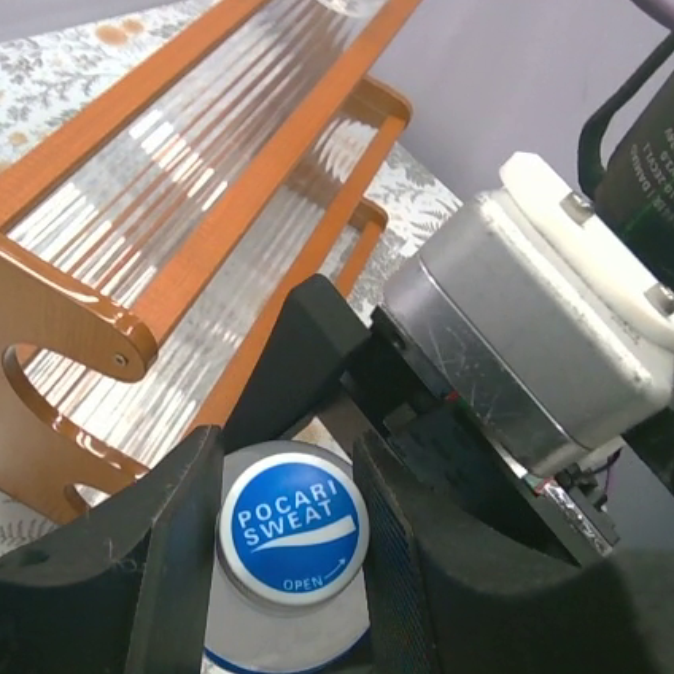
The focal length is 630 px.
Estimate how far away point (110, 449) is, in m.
0.353
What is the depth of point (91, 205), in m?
0.296
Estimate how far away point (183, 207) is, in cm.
31.4
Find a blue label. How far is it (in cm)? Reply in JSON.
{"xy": [296, 517], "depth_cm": 11.4}
